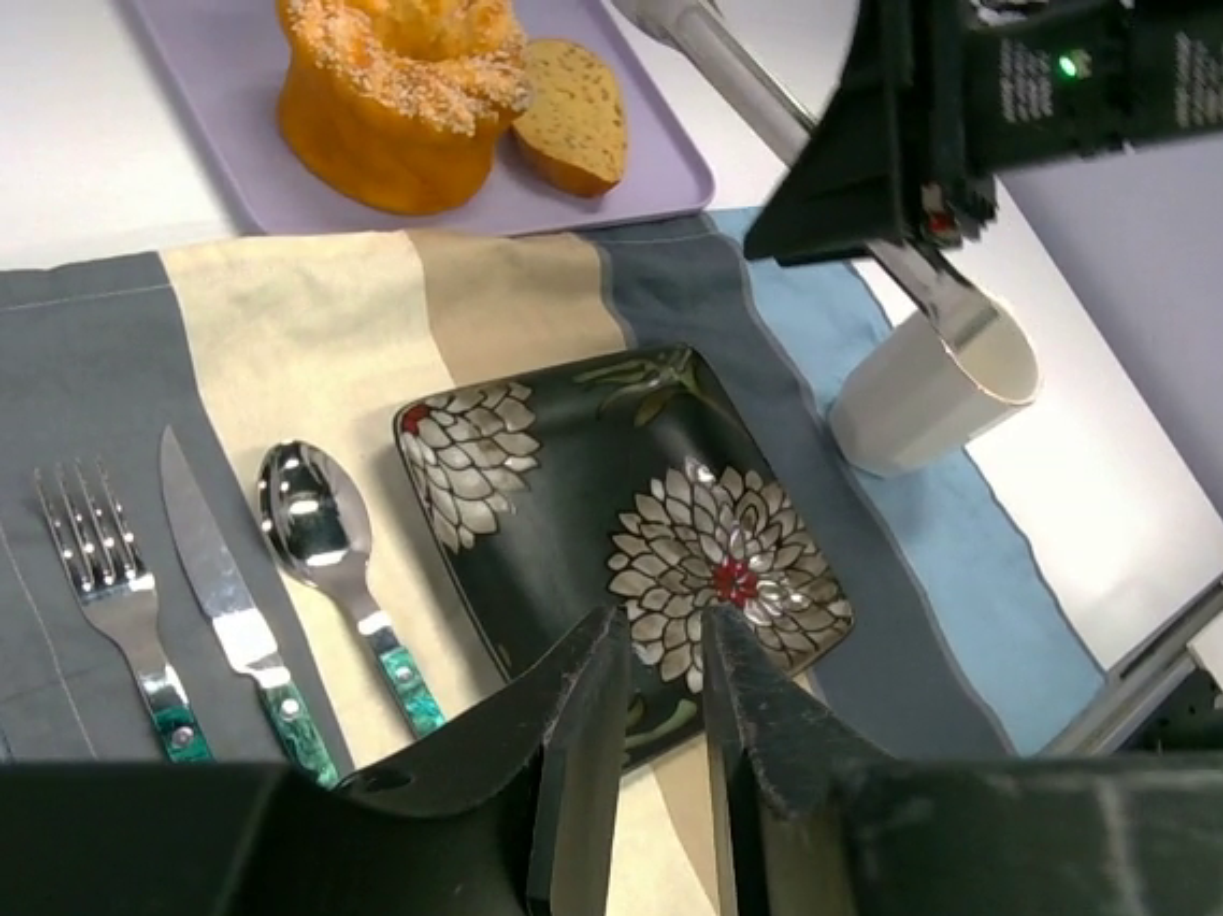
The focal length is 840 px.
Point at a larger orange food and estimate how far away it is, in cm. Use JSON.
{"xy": [403, 91], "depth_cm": 38.5}
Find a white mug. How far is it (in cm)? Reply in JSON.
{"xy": [933, 388], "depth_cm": 46.1}
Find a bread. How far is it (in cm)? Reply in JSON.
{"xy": [570, 130], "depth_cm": 50.3}
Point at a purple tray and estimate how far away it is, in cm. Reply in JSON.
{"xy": [222, 52], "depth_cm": 43.2}
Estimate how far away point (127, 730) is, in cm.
29.0
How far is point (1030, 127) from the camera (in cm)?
31.6
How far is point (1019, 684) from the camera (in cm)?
52.5
